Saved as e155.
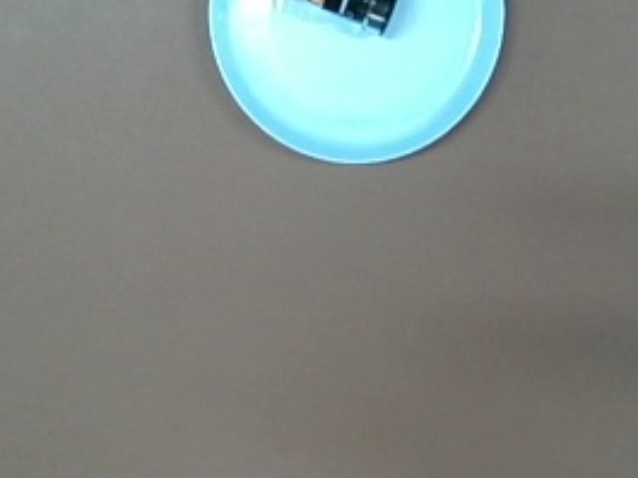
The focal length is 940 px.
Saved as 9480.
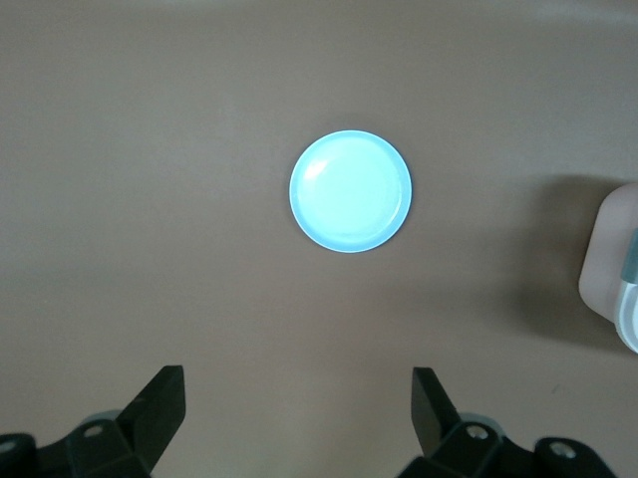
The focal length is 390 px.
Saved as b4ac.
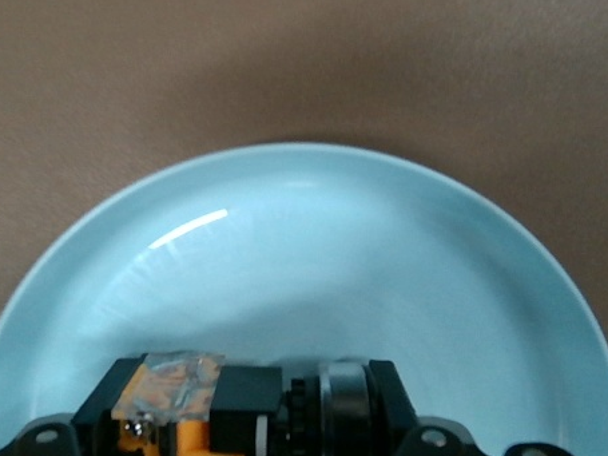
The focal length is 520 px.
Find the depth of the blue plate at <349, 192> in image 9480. That's 599 millimetres.
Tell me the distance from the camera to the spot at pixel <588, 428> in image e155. Looks like 641 millimetres.
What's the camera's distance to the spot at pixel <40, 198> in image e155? Approximately 635 millimetres.
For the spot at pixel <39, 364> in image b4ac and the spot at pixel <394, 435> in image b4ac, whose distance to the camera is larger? The farther one is the spot at pixel <39, 364> in image b4ac.
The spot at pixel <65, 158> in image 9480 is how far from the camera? 641 millimetres, roughly.
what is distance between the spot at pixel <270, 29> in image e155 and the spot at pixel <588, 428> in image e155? I'd say 347 millimetres.
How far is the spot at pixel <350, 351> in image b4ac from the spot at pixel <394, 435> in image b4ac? It's about 35 millimetres.
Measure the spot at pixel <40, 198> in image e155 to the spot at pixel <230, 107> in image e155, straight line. 143 millimetres
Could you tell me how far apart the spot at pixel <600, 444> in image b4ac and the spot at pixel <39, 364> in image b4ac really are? The distance is about 163 millimetres.
